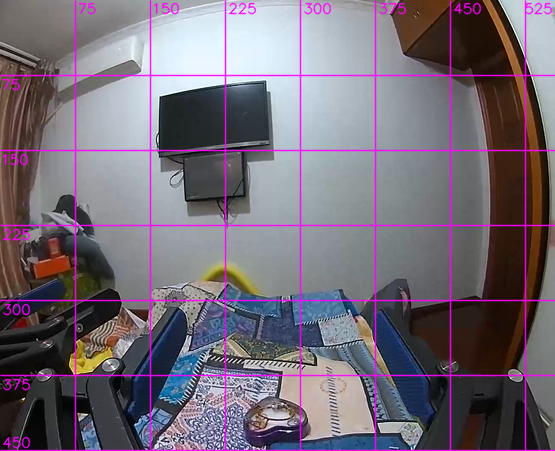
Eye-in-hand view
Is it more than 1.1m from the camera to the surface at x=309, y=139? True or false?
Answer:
true
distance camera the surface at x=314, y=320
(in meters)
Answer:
0.87m
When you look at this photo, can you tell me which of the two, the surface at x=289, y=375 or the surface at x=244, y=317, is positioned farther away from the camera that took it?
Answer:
the surface at x=244, y=317
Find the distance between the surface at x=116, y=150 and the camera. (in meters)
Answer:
1.60m
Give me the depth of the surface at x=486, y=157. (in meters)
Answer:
1.55m
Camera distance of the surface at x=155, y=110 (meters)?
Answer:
1.58m
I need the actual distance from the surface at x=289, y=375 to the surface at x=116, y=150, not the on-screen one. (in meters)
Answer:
1.87m
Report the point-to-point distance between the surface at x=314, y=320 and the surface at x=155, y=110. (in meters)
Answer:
1.68m
